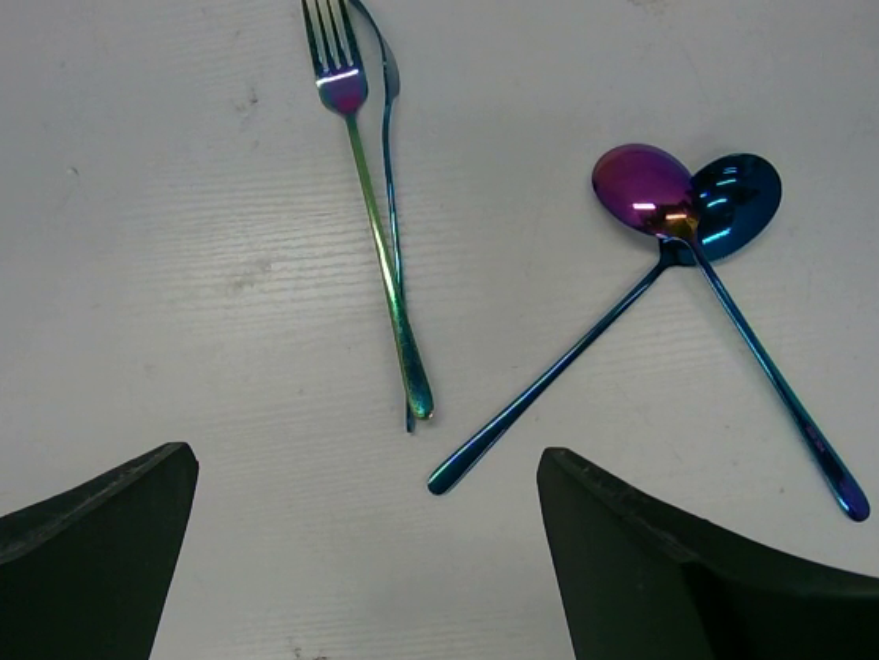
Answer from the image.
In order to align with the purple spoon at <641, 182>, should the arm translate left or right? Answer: Right.
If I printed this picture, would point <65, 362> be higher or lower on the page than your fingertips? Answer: Higher.
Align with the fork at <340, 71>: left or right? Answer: Left.
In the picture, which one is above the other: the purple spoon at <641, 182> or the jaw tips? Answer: The purple spoon at <641, 182>.
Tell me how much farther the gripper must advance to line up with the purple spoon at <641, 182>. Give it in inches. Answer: Around 7 inches.
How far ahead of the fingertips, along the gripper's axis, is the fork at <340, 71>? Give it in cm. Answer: Around 22 centimeters.
